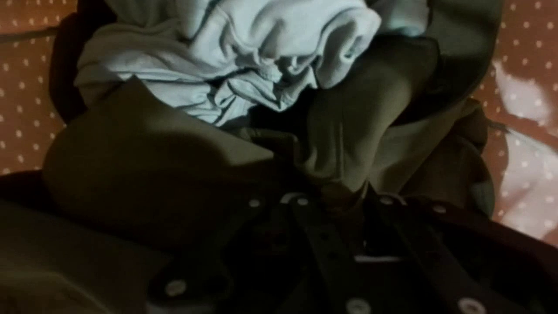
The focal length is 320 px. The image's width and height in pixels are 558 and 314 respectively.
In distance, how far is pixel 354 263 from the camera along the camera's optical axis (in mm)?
85

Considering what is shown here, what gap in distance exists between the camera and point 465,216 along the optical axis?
0.380 ft

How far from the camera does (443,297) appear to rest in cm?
7.2

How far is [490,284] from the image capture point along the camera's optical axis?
0.10 meters

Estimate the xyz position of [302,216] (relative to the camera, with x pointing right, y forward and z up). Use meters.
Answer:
(0.007, 0.113, -0.021)

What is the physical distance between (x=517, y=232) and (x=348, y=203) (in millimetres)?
56

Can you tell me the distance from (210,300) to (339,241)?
0.04m

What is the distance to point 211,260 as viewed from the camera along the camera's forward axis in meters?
0.09

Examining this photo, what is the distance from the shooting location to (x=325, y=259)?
87mm

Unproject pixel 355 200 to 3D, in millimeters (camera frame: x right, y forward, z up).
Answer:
(30, 130, -17)

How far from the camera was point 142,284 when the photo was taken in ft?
0.41

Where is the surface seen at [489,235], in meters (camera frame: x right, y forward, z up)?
(0.068, 0.105, -0.025)

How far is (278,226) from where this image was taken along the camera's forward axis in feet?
0.37

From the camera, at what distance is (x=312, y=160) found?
134 mm
